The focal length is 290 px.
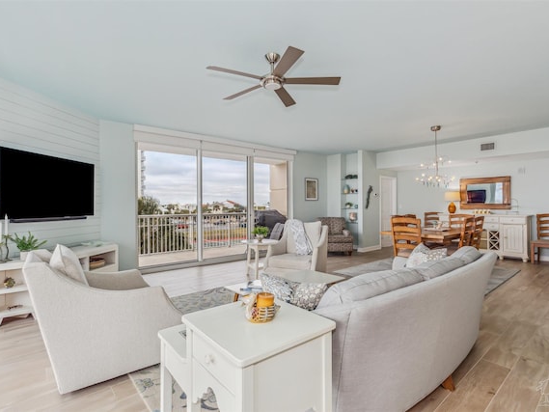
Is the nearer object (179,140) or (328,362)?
(328,362)

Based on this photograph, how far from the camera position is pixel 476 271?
1.77 m

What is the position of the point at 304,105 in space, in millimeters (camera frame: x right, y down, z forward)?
(402, -1339, 3848)

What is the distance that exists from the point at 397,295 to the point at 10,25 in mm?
3215

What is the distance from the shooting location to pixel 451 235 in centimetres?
435

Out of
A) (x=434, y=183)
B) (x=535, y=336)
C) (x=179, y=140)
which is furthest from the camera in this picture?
(x=434, y=183)

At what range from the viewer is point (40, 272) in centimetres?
170

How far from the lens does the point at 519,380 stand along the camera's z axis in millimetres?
1881

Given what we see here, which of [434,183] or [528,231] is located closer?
[528,231]

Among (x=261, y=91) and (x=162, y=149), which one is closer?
(x=261, y=91)

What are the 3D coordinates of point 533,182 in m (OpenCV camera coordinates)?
(5.29, -0.47, 5.78)

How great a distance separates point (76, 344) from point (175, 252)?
4643 millimetres

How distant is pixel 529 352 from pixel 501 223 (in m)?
4.50

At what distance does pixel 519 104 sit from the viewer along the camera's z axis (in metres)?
3.72

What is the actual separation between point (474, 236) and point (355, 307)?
4574 millimetres

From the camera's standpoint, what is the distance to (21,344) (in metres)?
2.53

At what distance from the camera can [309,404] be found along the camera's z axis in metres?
1.13

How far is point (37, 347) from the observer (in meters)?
2.49

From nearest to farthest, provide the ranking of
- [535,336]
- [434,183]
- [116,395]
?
[116,395] → [535,336] → [434,183]

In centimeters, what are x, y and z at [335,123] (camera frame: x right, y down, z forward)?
(98, -134, 464)

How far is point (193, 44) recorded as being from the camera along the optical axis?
2414 mm

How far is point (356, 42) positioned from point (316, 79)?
1.45ft

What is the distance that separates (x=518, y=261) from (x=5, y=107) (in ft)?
27.3
